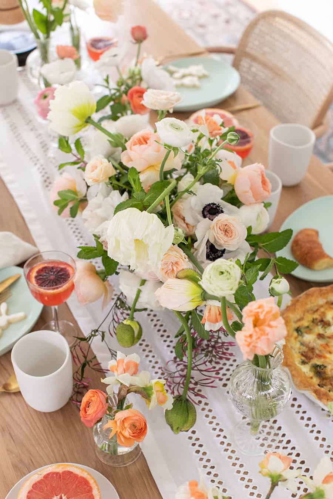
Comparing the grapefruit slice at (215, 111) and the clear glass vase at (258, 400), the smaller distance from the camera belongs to the clear glass vase.
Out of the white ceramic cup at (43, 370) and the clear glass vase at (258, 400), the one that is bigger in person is the clear glass vase.
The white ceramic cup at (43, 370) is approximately 8 centimetres in width.
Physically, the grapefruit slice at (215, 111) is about 9 centimetres in length.
